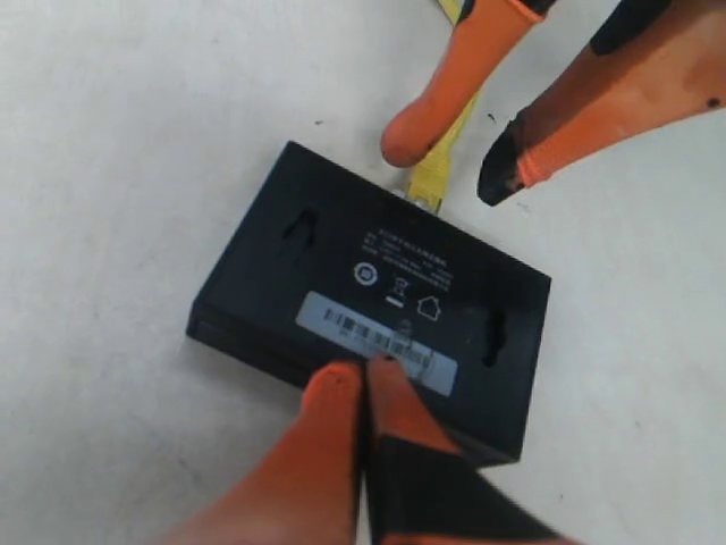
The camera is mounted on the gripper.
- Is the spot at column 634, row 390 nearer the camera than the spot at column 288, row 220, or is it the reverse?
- the spot at column 288, row 220
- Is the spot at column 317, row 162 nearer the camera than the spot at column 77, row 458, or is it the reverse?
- the spot at column 77, row 458
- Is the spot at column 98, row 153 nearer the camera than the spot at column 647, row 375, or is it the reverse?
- the spot at column 98, row 153
